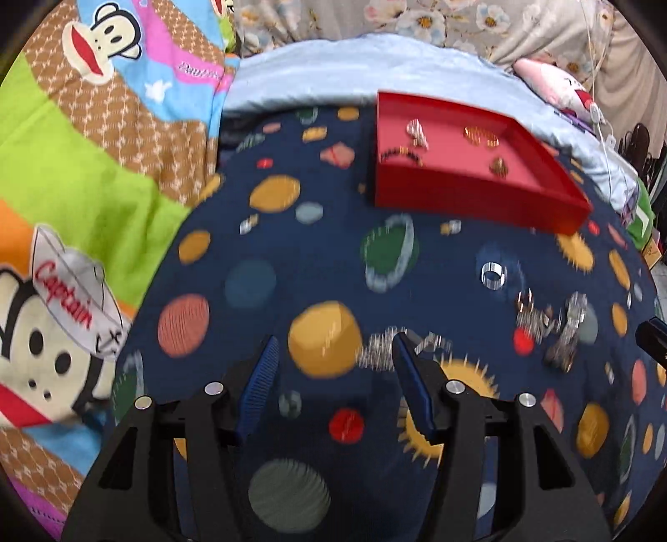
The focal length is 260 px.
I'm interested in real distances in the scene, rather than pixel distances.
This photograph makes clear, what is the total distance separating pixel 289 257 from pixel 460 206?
0.15m

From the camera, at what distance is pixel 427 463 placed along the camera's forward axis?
108 mm

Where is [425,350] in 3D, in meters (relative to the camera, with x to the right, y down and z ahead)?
(0.058, 0.050, 0.149)

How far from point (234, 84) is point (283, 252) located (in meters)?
0.48

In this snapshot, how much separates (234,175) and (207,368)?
0.724 ft

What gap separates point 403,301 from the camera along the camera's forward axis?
0.17m

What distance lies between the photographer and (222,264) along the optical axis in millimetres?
194

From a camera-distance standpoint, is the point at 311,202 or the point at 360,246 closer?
the point at 360,246

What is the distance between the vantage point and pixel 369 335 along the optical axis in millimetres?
157

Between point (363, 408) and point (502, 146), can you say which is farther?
point (502, 146)

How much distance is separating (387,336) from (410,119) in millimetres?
348

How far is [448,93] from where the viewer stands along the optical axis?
0.37 m

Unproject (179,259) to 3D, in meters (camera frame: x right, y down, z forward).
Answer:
(-0.138, -0.011, 0.200)

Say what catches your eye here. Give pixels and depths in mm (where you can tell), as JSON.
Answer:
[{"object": "chain", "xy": [377, 350]}, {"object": "cartoon-monkey blanket", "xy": [84, 167]}, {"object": "cloth", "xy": [292, 271], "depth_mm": 188}, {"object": "red tray", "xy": [471, 196], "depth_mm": 190}, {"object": "ring", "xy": [494, 275]}, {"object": "silver bracelet", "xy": [569, 338]}]

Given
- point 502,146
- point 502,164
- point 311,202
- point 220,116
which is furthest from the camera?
point 220,116

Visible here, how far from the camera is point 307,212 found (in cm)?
22.4

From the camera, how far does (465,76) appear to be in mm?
546

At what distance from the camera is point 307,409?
132mm
